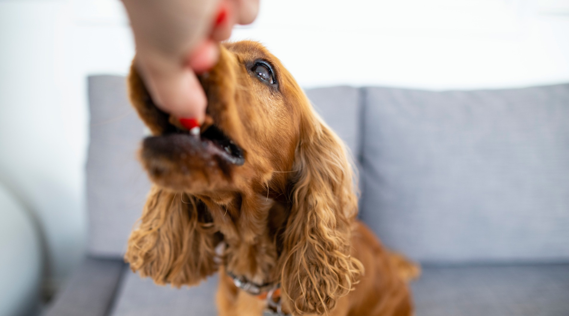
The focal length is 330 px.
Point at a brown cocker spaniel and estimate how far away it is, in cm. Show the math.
Location: (260, 201)
Edges: (135, 68), (362, 315)
Span in pixels = sqrt((362 - 135)^2 + (315 - 68)^2) = 335 px
Actual span: about 31.0 cm
Distance = focal length * actual span / span in pixels = 330 * 31.0 / 335 = 30.5 cm
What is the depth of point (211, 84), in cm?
18.0
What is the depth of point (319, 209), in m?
0.300
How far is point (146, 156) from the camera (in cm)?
19.2
